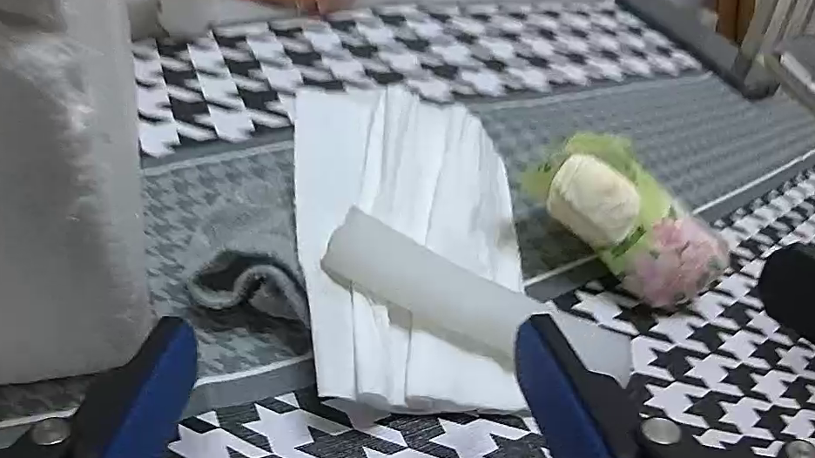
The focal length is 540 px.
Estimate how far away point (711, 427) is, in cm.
14.2
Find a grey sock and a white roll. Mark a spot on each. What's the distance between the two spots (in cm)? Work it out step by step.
Grey sock: at (237, 284), depth ≈ 15.9 cm
White roll: at (428, 284), depth ≈ 15.6 cm
Gap in the image plane ≈ 5.8 cm
Depth gap = 15.9 - 15.6 = 0.3 cm
Total distance = √(gap in the image plane² + depth gap²) = √(5.8² + 0.3²) = 5.8 cm
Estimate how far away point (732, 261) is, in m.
0.20
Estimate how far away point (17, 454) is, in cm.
6.5
